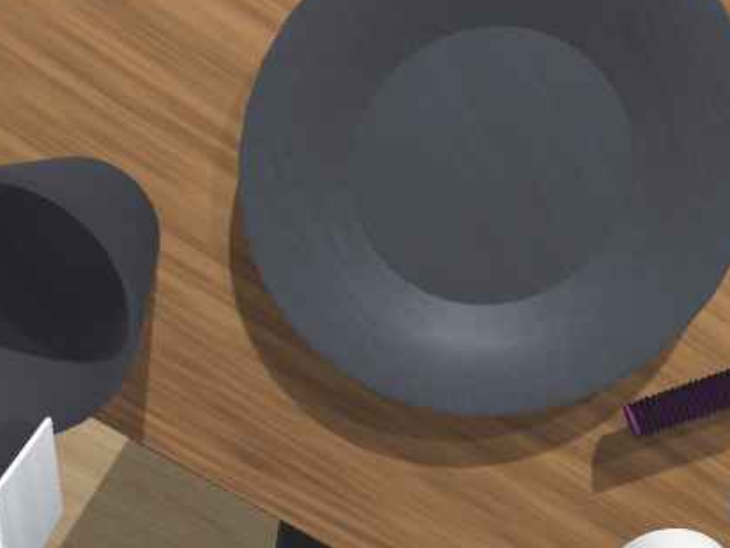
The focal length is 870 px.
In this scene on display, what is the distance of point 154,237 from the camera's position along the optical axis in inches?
12.75

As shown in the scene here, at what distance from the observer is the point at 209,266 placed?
350 millimetres

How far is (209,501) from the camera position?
1.085 m

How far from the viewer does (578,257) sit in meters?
0.347

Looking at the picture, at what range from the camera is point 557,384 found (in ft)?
1.135

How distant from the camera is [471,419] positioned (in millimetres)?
373

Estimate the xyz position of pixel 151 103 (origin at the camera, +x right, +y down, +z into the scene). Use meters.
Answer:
(-0.081, -0.064, 0.330)

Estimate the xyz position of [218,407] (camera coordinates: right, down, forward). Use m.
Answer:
(-0.063, 0.058, 0.369)

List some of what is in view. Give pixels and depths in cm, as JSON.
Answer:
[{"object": "plate", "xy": [501, 156], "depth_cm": 33.4}, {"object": "cup", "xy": [7, 290], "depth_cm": 32.8}]

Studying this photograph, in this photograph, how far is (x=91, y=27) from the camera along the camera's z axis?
32.1cm

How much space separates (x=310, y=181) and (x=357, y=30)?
0.186 ft

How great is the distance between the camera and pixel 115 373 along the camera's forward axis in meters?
0.266
